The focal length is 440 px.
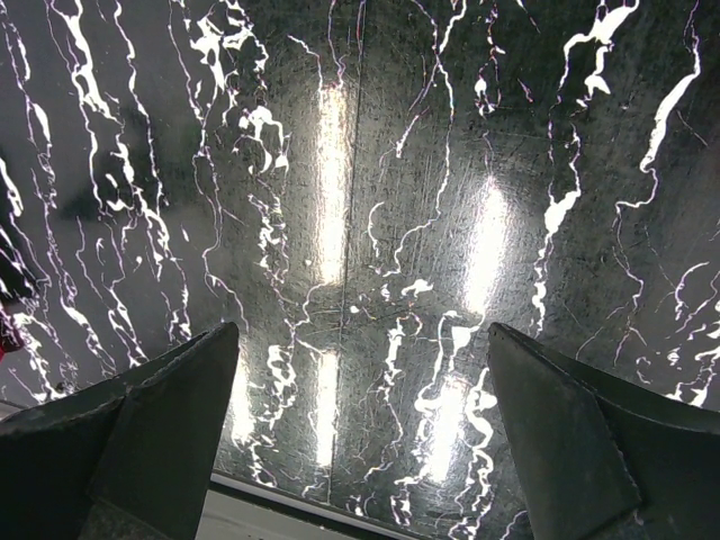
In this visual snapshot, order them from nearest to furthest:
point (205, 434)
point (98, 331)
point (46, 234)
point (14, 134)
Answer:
point (205, 434) < point (14, 134) < point (46, 234) < point (98, 331)

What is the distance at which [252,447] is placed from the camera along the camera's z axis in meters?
0.451

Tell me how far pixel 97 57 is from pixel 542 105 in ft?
0.934

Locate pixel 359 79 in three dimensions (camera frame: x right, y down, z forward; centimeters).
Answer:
(-0.3, -11.2, 25.2)

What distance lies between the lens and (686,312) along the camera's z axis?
0.264 m

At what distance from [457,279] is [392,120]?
0.363ft

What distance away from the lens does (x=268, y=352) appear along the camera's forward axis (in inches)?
14.91

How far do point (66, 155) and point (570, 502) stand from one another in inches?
15.48

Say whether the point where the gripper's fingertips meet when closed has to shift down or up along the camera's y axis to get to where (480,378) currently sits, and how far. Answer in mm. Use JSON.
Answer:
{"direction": "down", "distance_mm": 58}

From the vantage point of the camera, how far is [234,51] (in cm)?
26.4

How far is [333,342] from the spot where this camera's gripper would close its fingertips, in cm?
20.7

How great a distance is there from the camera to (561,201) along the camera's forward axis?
0.833 ft

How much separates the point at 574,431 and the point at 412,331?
9.38 inches

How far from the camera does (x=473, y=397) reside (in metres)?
0.340

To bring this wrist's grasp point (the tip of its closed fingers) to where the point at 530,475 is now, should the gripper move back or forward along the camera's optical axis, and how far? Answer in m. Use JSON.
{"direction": "back", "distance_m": 0.038}

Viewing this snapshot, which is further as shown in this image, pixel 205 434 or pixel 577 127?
pixel 577 127

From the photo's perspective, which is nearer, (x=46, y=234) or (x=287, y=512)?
(x=46, y=234)

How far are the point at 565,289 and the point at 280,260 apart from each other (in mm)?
197

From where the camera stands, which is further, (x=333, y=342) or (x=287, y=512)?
(x=287, y=512)

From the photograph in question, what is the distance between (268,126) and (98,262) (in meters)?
0.217

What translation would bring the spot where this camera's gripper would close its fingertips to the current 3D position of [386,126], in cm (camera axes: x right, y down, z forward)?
(1.5, -10.7, 11.2)

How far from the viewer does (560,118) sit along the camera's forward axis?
23.4 cm

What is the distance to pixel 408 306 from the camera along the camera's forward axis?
12.47 inches

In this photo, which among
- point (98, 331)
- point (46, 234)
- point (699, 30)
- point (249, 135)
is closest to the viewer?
point (699, 30)

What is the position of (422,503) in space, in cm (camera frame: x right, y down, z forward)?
(5.5, 21.9, 41.9)

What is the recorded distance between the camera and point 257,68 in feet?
0.869

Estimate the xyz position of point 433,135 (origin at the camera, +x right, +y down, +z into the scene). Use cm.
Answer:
(4.0, -8.1, 25.6)
